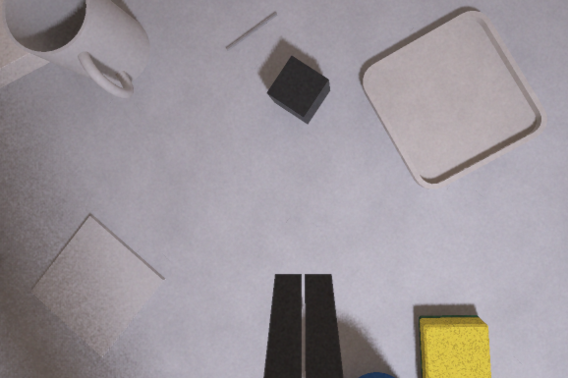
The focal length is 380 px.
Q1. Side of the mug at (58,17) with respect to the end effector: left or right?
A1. Left.

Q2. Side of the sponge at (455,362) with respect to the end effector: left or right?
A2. Right.

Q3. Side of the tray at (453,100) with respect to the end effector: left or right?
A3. Right.

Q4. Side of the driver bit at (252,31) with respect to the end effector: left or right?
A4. Left.

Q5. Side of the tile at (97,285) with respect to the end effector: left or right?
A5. Left.

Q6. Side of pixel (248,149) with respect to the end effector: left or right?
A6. Left.

